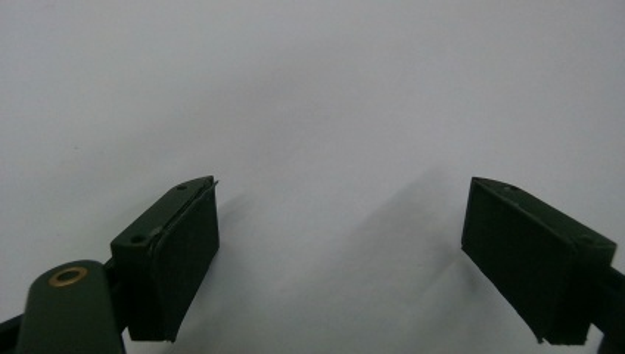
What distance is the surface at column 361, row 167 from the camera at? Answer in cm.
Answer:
Approx. 11.7 cm
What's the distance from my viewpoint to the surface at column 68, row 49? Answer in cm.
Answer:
Approx. 13.3 cm
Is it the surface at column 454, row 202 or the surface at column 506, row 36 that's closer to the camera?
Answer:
The surface at column 454, row 202
